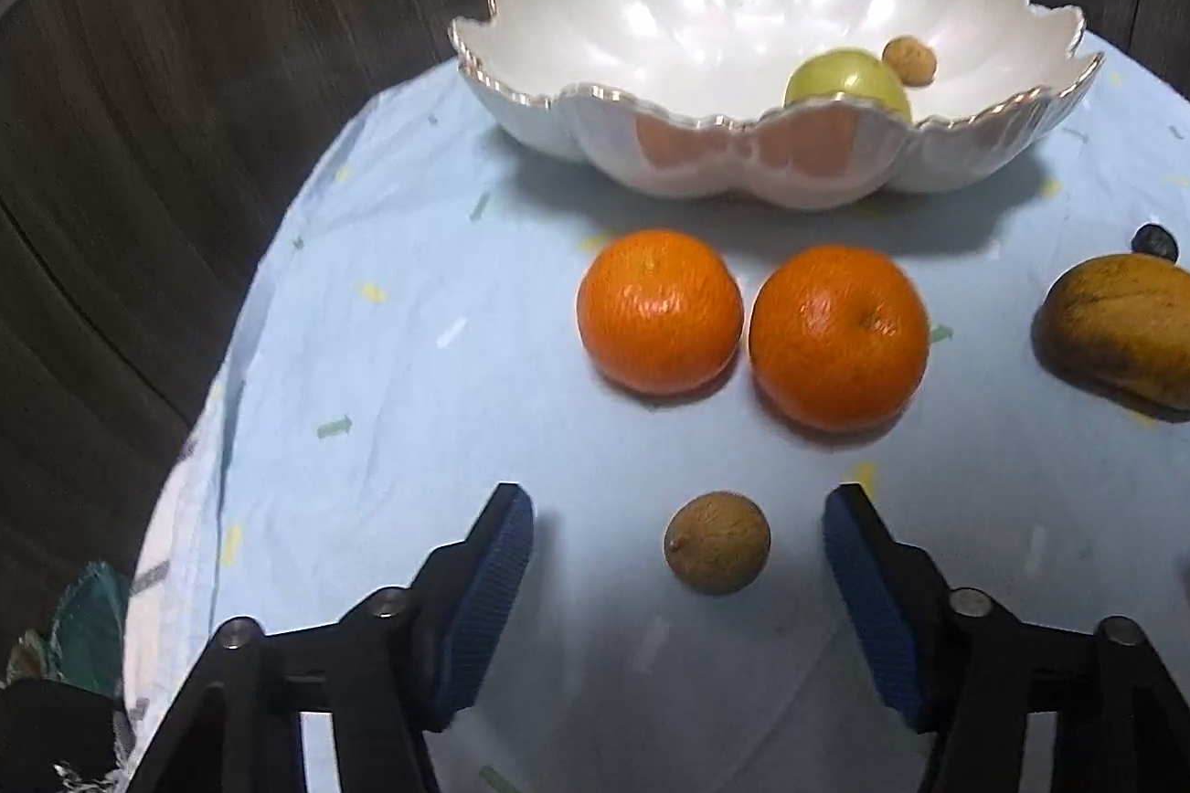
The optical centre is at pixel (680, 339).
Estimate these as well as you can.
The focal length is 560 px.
With the camera at the origin and axes x right, y down, z forward, what are the coordinates of the small rough brown longan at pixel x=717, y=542 in millimetres? -> (8, 40, 112)
